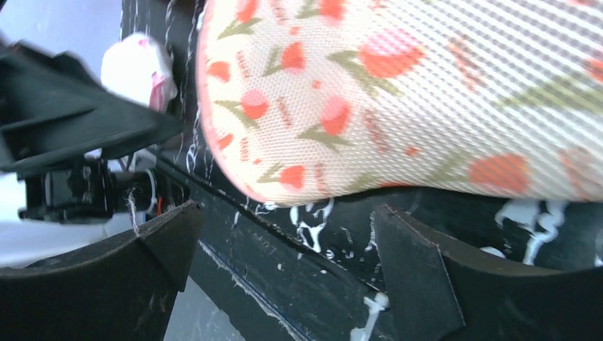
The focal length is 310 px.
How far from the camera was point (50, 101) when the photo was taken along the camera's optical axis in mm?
186

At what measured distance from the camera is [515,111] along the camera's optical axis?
11.2cm

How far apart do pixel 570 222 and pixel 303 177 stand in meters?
0.134

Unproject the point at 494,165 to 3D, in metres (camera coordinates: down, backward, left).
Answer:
(-0.003, -0.124, -0.078)

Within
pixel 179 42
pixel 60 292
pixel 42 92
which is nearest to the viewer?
pixel 60 292

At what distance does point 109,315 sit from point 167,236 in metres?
0.035

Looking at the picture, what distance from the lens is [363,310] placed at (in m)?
0.214

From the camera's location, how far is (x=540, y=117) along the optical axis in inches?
4.28

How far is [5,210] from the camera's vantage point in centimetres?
34.8

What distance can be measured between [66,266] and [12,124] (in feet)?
0.526

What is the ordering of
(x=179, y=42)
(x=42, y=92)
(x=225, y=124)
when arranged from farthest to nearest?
(x=179, y=42) > (x=225, y=124) > (x=42, y=92)

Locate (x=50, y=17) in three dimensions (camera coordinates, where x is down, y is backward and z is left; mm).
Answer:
(-283, -551, 455)

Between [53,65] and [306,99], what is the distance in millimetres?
225

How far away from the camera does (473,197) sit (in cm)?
16.2

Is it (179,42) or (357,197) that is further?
(179,42)

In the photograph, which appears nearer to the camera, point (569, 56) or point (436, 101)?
point (569, 56)

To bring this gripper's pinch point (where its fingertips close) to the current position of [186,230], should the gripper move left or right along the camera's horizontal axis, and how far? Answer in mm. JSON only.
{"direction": "left", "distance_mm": 41}

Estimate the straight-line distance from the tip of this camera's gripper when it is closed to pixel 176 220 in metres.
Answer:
0.051

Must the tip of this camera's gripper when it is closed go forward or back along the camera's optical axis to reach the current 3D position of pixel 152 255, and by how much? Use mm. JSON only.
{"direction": "back", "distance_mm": 50}

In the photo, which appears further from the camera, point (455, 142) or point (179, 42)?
point (179, 42)

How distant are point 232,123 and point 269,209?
0.282 feet

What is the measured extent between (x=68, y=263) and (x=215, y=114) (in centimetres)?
18.8

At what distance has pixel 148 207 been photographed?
44.3cm

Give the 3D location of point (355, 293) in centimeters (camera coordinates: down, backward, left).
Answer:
(8.5, -21.8, -3.8)

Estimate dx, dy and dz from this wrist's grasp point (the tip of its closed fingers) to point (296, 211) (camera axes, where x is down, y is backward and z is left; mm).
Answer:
(14, -107, -3)

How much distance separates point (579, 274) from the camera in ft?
0.139

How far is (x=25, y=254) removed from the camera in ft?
1.821
